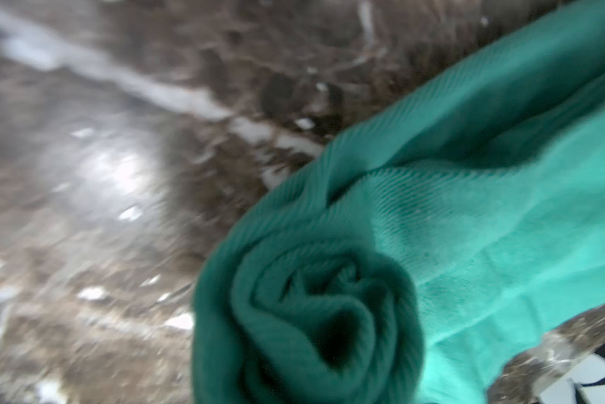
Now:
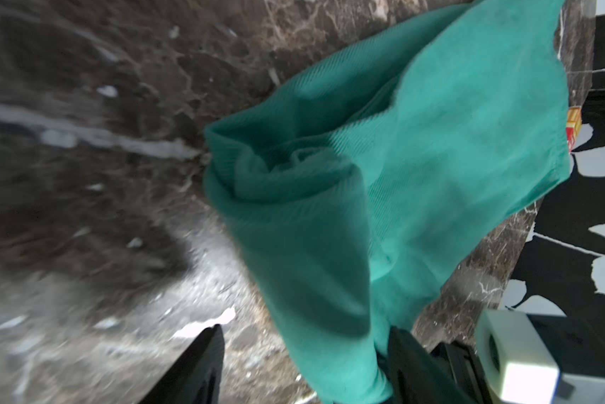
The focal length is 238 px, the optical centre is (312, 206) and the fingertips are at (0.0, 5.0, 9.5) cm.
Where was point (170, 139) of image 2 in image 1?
[191, 87]
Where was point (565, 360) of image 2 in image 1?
out of view
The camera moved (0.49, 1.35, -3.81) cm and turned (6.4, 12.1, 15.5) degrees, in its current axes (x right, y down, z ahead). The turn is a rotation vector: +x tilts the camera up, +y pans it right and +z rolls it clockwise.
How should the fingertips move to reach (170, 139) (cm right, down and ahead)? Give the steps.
In image 1: (191, 87)
Lens distortion: small
Without the rotation = (191, 87) rotated by (-6.4, -12.1, -15.5) degrees = (98, 150)
Shift in x = 98 - 170 = -72 px
Pixels from centre = 98 - 312 = -214 px
Depth = (focal length * move right - pixels from centre * move ahead) / shift = (238 * 0.49 - (-214) * (-3.81)) / (-72) = (116.62 - 815.34) / (-72) = -698.72 / (-72) = 9.7 cm
Right of the camera ~ -5.8 cm
Down from the camera ~ -2.5 cm
Offset = (right, down, depth) - fingertips = (-5.8, -2.5, 9.7) - (0.0, 5.0, 9.5) = (-5.8, -7.5, 0.2) cm
Would closing now pinch that exact spot? no
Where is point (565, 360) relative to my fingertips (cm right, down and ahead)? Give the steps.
In image 1: out of view, so can't triangulate
Depth ~ 9.9 cm
Right of the camera ~ 10.6 cm
Down from the camera ~ 6.0 cm
Offset = (right, down, depth) - fingertips = (10.6, 6.0, 9.9) - (0.0, 5.0, 9.5) = (10.6, 1.0, 0.4) cm
Would closing now pinch that exact spot? no
